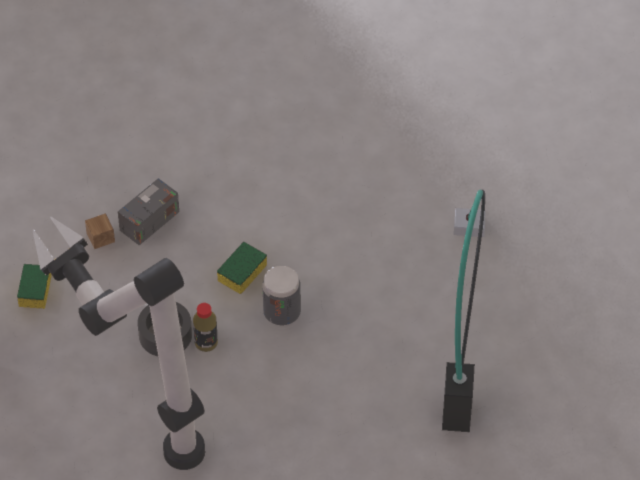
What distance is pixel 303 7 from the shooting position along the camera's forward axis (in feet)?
18.636

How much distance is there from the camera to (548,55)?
5594mm

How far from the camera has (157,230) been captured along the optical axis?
17.392 feet

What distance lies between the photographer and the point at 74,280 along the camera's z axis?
188.44 inches

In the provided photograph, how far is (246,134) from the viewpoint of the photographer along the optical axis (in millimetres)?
5458

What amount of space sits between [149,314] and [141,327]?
0.126ft

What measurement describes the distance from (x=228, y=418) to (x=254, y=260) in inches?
14.57

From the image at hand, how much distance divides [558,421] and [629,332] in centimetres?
26.8

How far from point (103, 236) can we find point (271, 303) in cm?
41.0

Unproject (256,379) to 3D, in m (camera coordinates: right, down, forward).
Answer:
(-0.128, 0.282, 5.074)

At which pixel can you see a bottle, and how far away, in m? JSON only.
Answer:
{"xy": [205, 328], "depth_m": 5.049}

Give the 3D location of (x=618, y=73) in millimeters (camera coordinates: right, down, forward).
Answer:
(662, -369, 5562)

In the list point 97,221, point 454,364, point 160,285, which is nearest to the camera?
point 160,285

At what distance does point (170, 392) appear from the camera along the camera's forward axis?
15.639 feet

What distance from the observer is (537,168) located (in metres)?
5.401

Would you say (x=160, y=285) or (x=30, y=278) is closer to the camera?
(x=160, y=285)

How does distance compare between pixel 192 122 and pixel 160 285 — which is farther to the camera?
pixel 192 122

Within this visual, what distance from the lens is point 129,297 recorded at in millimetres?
4603
